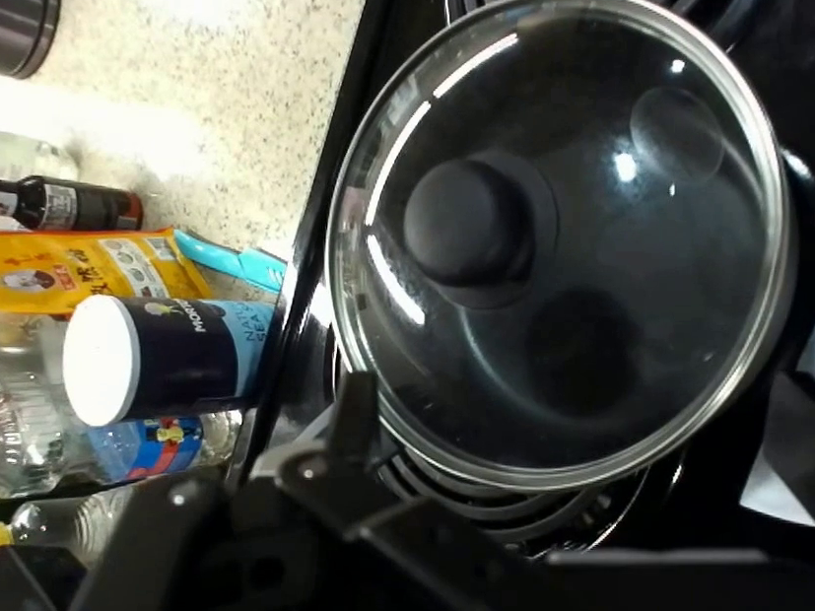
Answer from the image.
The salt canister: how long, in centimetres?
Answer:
13.0
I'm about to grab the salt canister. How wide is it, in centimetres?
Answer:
7.9
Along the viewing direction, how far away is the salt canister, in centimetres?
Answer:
47.8
